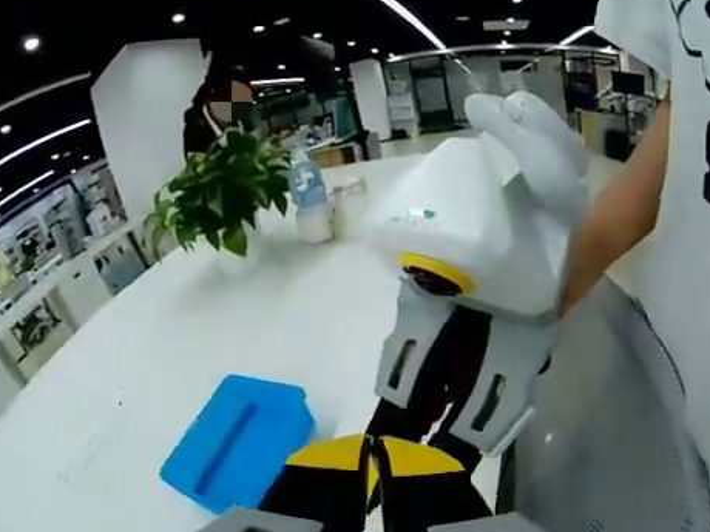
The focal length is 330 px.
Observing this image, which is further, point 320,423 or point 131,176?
point 131,176

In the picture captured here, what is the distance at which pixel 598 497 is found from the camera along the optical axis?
0.172 m

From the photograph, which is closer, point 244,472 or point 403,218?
point 403,218

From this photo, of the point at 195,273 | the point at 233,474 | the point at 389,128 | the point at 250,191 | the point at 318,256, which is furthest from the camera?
the point at 389,128

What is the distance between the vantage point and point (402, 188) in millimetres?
105

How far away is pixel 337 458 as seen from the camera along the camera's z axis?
84 mm

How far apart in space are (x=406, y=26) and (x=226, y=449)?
19.869ft

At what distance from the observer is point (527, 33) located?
13.129 ft

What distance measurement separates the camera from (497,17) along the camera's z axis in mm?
3928

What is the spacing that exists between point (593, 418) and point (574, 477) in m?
0.071

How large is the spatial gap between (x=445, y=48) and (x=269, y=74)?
3161 millimetres

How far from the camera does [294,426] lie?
0.307 meters

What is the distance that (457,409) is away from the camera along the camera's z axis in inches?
5.19

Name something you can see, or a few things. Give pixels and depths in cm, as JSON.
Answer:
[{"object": "container", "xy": [236, 441], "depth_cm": 33.9}]

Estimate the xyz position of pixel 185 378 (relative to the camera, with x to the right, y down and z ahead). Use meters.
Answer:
(-0.286, 0.186, 0.469)

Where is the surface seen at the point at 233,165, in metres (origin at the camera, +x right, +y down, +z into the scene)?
(-0.268, -0.220, 0.657)

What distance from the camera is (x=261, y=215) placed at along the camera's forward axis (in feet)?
3.931

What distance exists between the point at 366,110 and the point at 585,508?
21.792ft
